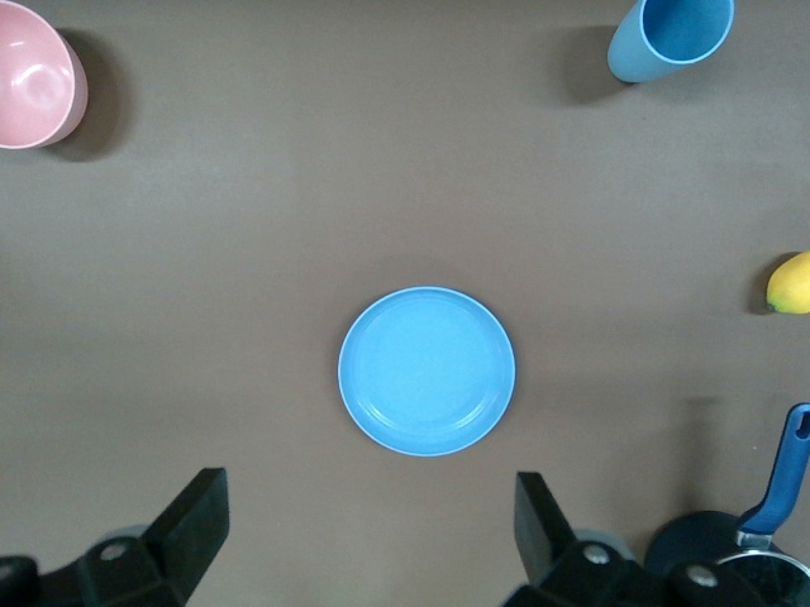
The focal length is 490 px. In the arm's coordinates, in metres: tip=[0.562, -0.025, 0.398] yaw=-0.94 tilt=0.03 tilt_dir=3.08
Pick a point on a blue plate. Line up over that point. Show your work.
Blue plate: at (425, 367)
Going straight down, the gripper lands at: (402, 309)
Error right in the picture ≈ 0.026 m
Error up in the picture ≈ -0.070 m
Picture right, in the arm's axes = (cos(yaw), sin(yaw)) = (cos(-0.94), sin(-0.94)) = (0.590, -0.808)
Picture up, in the arm's axes = (-sin(yaw), cos(yaw)) = (0.808, 0.590)
Move = error right × picture right + error up × picture up = 0.026 × (0.590, -0.808) + (-0.070) × (0.808, 0.590) = (-0.041, -0.062) m
Target = tip + move = (0.562, -0.025) + (-0.041, -0.062) = (0.521, -0.087) m
Length of the move = √((-0.041)² + (-0.062)²) = 0.074 m
Lined up before moving (within 0.02 m)? 0.074 ≥ 0.02, so no
